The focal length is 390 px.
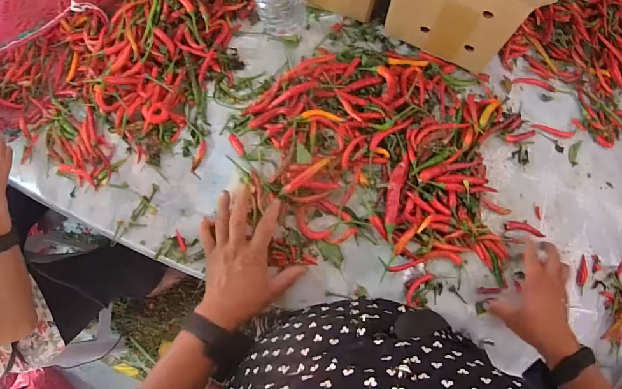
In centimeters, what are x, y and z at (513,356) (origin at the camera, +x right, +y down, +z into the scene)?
(28.7, 23.3, 47.1)

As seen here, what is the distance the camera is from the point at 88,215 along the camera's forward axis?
0.495 metres

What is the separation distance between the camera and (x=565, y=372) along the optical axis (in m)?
0.345

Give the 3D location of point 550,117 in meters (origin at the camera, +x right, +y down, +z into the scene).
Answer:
(0.366, -0.115, 0.511)

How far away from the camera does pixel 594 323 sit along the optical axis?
0.470 metres

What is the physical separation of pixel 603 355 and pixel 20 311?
3.052 ft

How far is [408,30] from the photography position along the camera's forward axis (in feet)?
1.562

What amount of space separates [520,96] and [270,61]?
1.218ft

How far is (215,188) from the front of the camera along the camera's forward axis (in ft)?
1.615

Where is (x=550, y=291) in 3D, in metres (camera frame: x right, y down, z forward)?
(0.308, 0.127, 0.427)

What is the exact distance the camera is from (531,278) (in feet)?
1.473

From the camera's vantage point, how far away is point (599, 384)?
0.317 m

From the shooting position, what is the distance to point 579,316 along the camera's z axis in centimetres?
47.2

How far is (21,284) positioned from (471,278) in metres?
0.655

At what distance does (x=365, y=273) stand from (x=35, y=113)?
0.563 meters

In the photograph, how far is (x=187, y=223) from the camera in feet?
1.615
